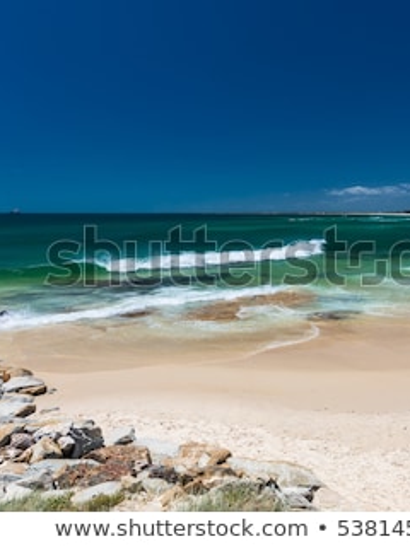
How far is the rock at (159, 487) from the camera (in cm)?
522.1
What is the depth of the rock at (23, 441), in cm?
658.6
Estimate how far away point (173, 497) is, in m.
4.934
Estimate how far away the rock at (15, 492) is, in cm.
495.9
